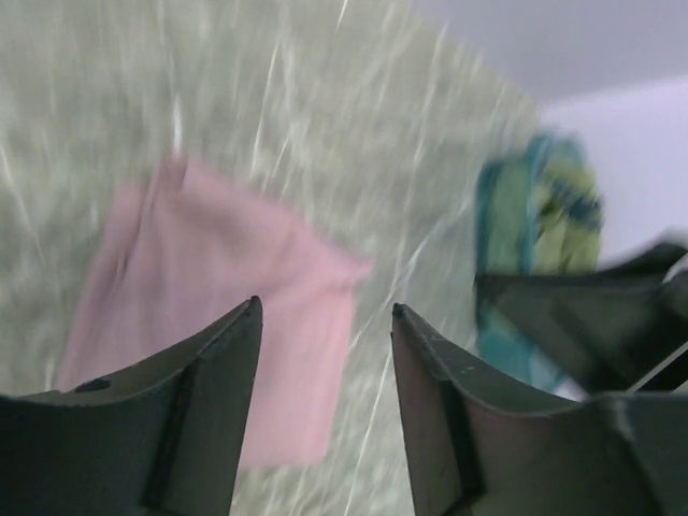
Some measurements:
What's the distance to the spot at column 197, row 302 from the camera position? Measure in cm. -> I'd say 28.0 centimetres.
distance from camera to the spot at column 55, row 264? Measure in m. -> Its depth is about 0.221 metres.
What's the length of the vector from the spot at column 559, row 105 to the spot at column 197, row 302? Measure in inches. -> Straight line: 28.4 inches.
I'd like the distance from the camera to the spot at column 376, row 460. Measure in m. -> Close to 0.436 metres.
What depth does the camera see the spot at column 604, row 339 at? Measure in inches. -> 8.0 inches.
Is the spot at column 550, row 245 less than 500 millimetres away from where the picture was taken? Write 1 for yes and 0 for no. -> 0
